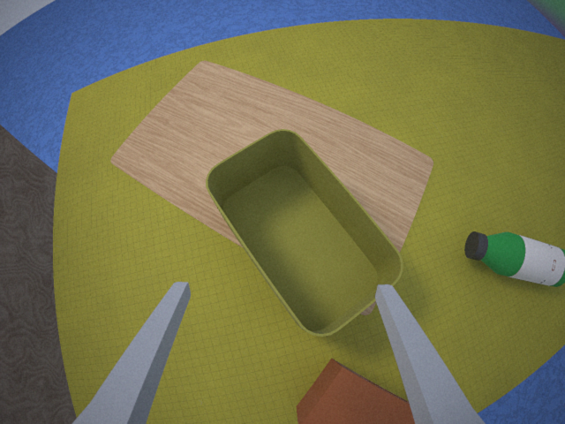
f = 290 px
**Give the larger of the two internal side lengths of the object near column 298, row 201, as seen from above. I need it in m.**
roughly 0.171 metres

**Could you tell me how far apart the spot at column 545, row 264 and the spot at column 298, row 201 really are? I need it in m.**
roughly 0.300 metres

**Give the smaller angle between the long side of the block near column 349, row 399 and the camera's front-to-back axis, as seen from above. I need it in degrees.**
roughly 53°

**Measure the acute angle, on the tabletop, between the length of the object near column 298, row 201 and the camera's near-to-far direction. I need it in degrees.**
roughly 33°

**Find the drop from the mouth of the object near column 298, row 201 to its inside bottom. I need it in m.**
roughly 0.067 metres

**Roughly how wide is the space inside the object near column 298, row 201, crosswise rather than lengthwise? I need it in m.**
roughly 0.096 metres

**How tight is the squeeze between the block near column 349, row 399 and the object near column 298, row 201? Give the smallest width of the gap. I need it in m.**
roughly 0.029 metres

